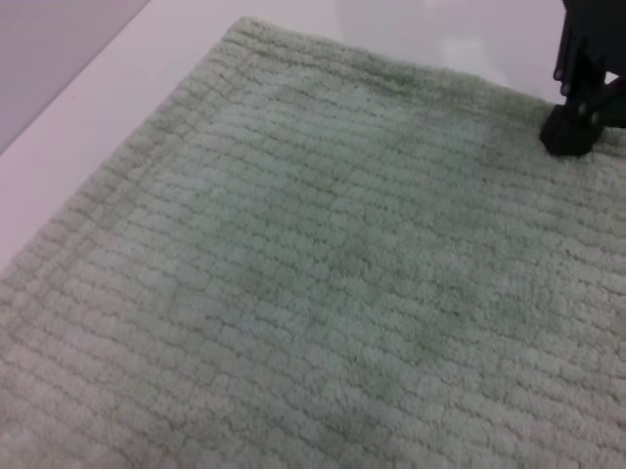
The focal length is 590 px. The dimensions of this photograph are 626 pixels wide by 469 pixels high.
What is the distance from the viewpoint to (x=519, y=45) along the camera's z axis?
304 mm

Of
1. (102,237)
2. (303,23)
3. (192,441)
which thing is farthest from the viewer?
(303,23)

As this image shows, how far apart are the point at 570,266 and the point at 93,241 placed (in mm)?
199

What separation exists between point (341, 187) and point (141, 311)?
10.1 centimetres

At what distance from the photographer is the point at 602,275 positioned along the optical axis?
0.752 feet

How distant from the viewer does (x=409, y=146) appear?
27.3 cm

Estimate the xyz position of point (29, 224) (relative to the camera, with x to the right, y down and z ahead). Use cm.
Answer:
(-12.8, -0.6, 27.9)

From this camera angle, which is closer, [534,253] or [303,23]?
[534,253]

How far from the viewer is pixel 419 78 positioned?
0.292 m

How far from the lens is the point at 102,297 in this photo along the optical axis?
0.814 feet

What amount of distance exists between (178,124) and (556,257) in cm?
18.3

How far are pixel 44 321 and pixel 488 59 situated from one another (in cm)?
24.1

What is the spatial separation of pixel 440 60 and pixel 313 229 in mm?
120

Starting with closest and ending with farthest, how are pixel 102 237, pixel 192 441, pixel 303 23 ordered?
pixel 192 441, pixel 102 237, pixel 303 23

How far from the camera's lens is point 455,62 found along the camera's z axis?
0.304 metres

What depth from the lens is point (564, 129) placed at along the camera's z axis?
25.6cm

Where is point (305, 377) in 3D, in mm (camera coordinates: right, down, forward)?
(0, 52, 221)

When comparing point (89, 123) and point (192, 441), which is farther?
point (89, 123)

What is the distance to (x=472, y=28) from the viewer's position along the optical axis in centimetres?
31.5

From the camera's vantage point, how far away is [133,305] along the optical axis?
0.802 feet

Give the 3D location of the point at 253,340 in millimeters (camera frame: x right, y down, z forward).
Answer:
(-20, 40, 231)

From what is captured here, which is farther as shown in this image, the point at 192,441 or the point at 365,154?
the point at 365,154

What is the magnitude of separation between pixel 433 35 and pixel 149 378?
22.2cm
